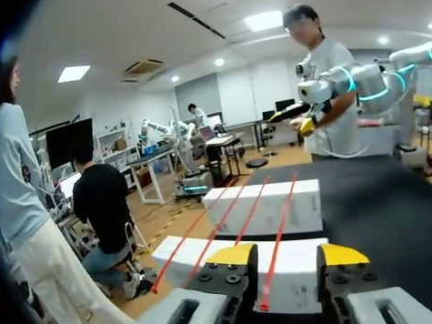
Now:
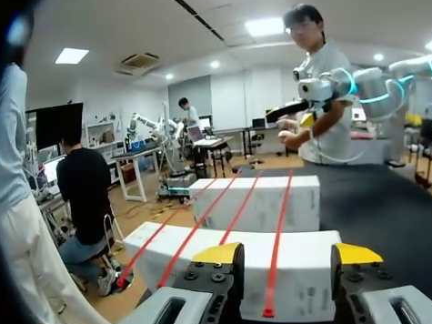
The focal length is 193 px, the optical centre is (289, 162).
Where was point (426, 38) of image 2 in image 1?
[427, 19]
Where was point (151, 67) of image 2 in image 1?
[155, 72]
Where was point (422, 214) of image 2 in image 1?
[422, 209]
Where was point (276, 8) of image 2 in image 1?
[273, 2]
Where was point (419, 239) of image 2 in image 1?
[416, 236]
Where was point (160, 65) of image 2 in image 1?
[164, 69]
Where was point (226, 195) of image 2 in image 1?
[237, 203]
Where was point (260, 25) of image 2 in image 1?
[260, 19]
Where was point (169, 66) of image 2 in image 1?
[174, 69]
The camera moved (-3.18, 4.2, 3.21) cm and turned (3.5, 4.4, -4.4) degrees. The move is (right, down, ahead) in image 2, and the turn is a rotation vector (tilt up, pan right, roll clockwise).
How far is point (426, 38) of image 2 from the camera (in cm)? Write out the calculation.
In image 1: (427, 19)
Lens distortion: too large to triangulate
Depth by eye ≈ 255.6 cm
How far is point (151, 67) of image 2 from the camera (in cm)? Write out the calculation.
In image 1: (155, 72)
Lens distortion: too large to triangulate
Depth by eye ≈ 326.4 cm
